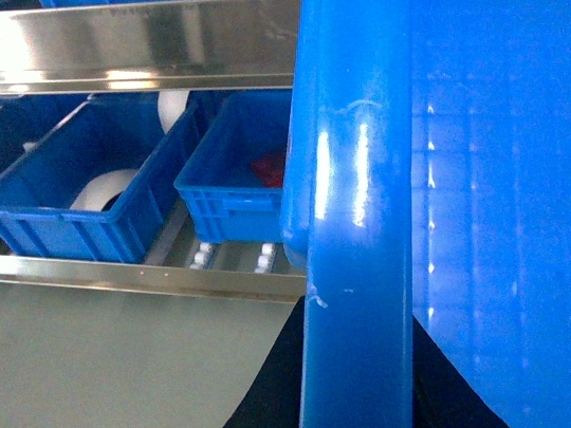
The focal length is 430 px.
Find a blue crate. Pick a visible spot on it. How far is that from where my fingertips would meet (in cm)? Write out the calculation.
Where the fingertips would meet: at (343, 311), depth ~ 10.0 cm
Blue crate: at (102, 125), depth ~ 114.5 cm
Forward = object depth - fingertip depth = 114.5 - 10.0 = 104.5 cm
Right of the fingertips ~ -55.7 cm
Down from the fingertips ~ -26.5 cm
Total distance = sqrt(forward**2 + right**2 + down**2) = sqrt(104.5**2 + (-55.7)**2 + (-26.5)**2) = 121.3 cm
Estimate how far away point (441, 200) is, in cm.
22.2
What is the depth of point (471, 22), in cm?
23.6
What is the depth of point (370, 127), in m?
0.072
